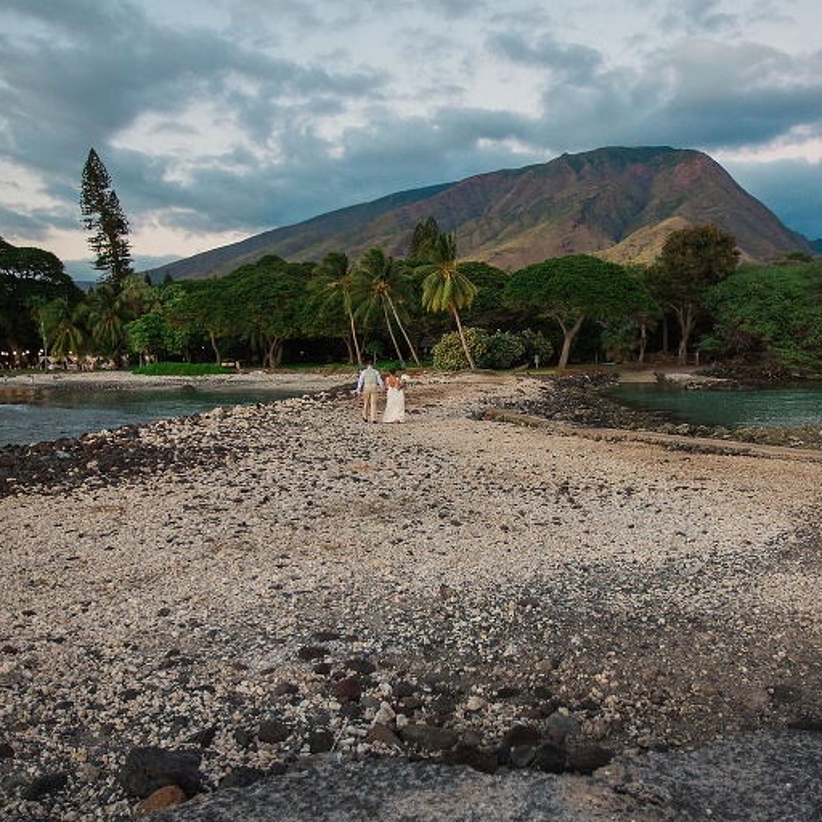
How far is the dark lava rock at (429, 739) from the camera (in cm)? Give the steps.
Opposite edges: (400, 730), (455, 744)
True size ≈ 32.3 cm
Size in pixels = sqrt((455 - 400)^2 + (744 - 730)^2) = 57 px
Focal length ≈ 710 px
Distance = focal length * true size / size in pixels = 710 * 32.3 / 57 = 402.3 cm
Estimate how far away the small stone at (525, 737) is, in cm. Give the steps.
Opposite edges: (503, 736), (542, 736)
True size ≈ 22.2 cm
Size in pixels = 542 - 503 = 39 px
Distance = focal length * true size / size in pixels = 710 * 22.2 / 39 = 404.2 cm
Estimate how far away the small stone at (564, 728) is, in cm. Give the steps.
Opposite edges: (544, 725), (580, 725)
True size ≈ 20.9 cm
Size in pixels = 580 - 544 = 36 px
Distance = focal length * true size / size in pixels = 710 * 20.9 / 36 = 412.2 cm
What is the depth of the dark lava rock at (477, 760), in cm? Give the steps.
Opposite edges: (453, 750), (498, 766)
True size ≈ 25.9 cm
Size in pixels = sqrt((498 - 453)^2 + (766 - 750)^2) = 48 px
Distance = focal length * true size / size in pixels = 710 * 25.9 / 48 = 383.1 cm
